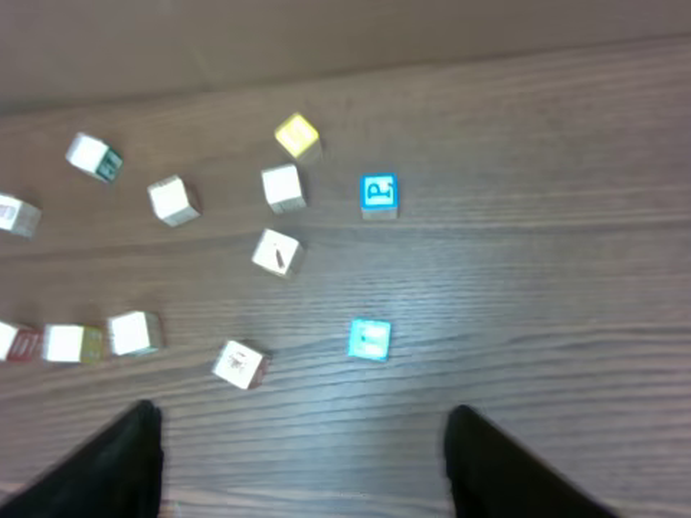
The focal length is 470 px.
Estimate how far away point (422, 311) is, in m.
0.388
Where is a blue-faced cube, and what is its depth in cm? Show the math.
Location: (379, 184)
Endpoints: (379, 174), (379, 219)
Size in pixels = 219 - 174 = 45 px
Real size ≈ 3.7 cm
Depth = focal length · real size / size in pixels = 470 · 3.7 / 45 = 38.6 cm
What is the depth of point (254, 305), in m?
0.413
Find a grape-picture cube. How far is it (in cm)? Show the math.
Location: (241, 366)
Endpoints: (233, 383), (250, 348)
Size in pixels = √((250 - 233)² + (383 - 348)²) = 39 px
Real size ≈ 3.0 cm
Depth = focal length · real size / size in pixels = 470 · 3.0 / 39 = 36.2 cm
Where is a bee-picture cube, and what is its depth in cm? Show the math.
Location: (94, 157)
Endpoints: (86, 173), (103, 143)
Size in pixels = √((103 - 86)² + (173 - 143)²) = 34 px
Real size ≈ 3.3 cm
Depth = focal length · real size / size in pixels = 470 · 3.3 / 34 = 45.6 cm
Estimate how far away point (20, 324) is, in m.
0.448
